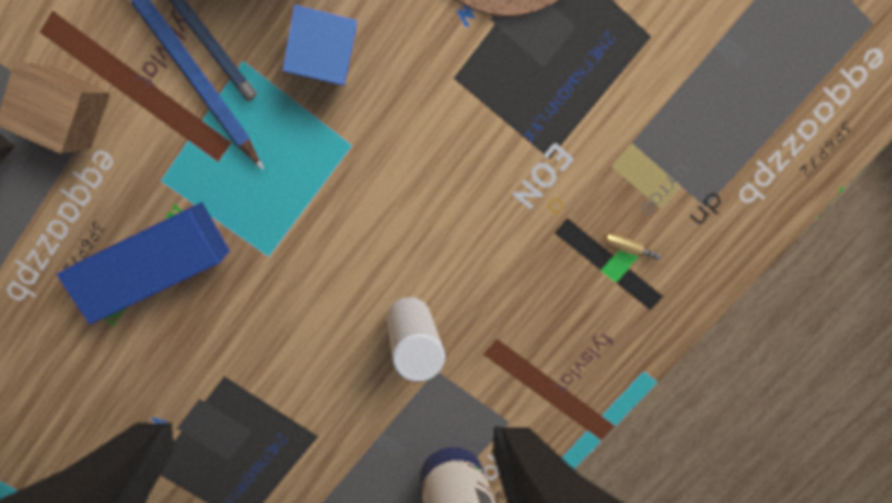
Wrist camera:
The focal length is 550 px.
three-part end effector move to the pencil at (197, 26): 84 millimetres left, 103 millimetres up and 198 millimetres forward
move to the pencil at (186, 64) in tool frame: 91 millimetres left, 84 millimetres up and 194 millimetres forward
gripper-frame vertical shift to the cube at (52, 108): 63 millimetres up
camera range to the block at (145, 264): 294 millimetres
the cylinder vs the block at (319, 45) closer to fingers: the cylinder
